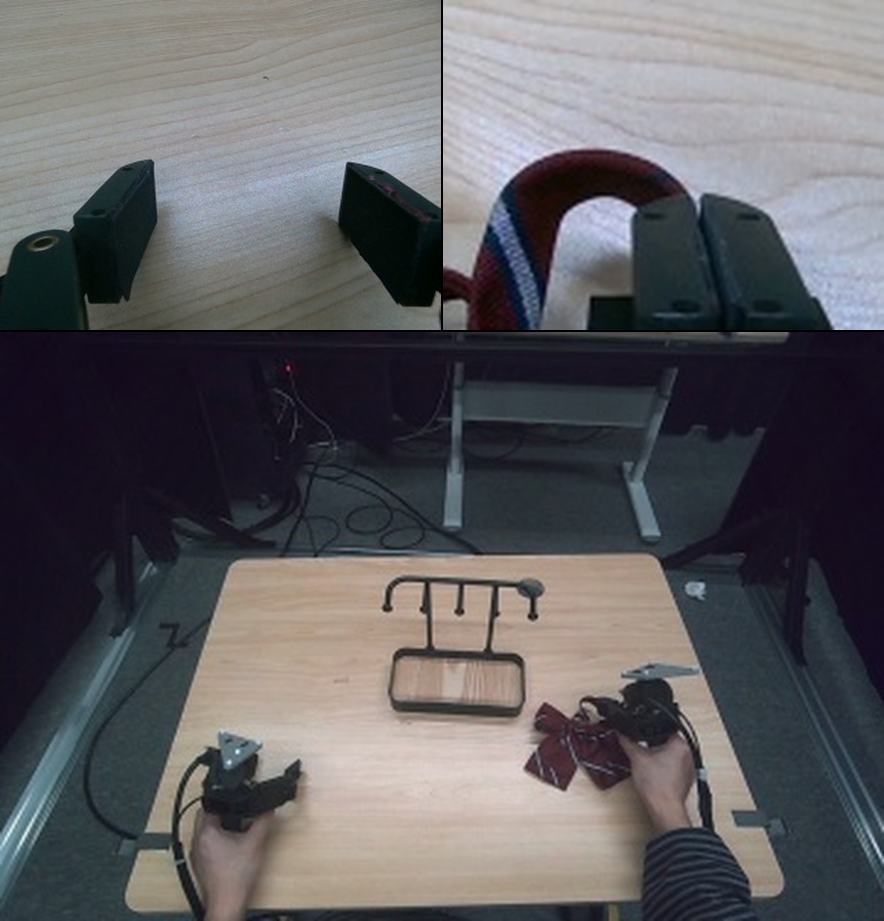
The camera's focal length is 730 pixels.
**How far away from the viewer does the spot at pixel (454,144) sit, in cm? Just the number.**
14

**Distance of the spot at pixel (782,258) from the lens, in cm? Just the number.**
9

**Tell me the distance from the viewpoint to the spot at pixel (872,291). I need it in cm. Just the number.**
12

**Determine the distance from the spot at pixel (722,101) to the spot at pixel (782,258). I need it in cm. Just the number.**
6

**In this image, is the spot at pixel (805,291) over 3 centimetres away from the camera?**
Yes.

